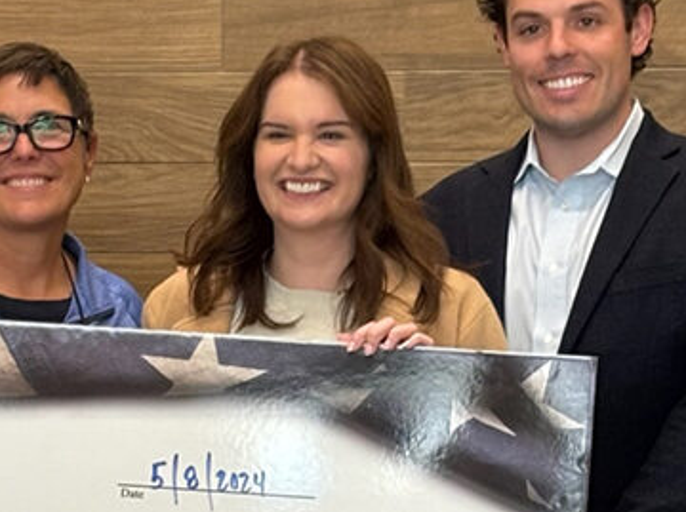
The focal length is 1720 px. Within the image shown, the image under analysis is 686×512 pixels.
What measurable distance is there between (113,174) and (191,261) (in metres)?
1.18

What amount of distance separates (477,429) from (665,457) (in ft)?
1.10

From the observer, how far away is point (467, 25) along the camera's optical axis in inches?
140

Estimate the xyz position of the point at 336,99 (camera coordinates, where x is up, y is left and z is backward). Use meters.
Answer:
(0.22, 0.01, -2.39)

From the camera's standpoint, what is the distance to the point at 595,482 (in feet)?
8.21

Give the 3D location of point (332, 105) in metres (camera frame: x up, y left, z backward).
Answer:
(0.21, 0.01, -2.39)

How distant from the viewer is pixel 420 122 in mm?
3579

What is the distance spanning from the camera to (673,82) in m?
3.54

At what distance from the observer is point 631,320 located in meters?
2.45

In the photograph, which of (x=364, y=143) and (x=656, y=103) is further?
(x=656, y=103)

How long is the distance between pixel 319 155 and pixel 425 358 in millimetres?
335

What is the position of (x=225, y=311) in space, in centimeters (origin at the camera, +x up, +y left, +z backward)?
(-8, 17, -246)

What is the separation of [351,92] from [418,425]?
18.8 inches

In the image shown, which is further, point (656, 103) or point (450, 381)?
point (656, 103)

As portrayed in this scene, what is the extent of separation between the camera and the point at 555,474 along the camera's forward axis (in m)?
2.23

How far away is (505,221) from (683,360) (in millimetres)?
331

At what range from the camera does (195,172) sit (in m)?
3.63

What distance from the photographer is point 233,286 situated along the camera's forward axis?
2466 mm

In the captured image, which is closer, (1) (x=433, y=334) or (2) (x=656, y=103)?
(1) (x=433, y=334)

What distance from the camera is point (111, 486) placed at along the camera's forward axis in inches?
89.1

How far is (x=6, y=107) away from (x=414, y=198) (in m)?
0.63
